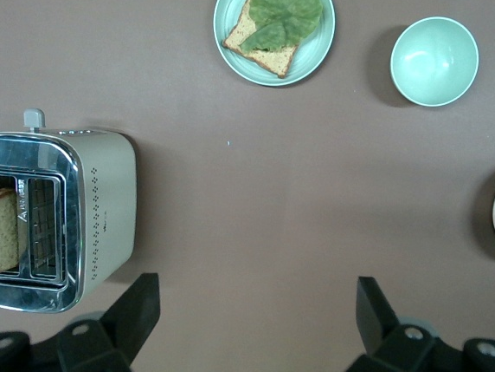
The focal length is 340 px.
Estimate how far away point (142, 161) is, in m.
0.611
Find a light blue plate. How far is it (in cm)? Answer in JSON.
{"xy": [312, 51], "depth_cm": 56.4}
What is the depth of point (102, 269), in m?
0.514
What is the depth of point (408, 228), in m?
0.606
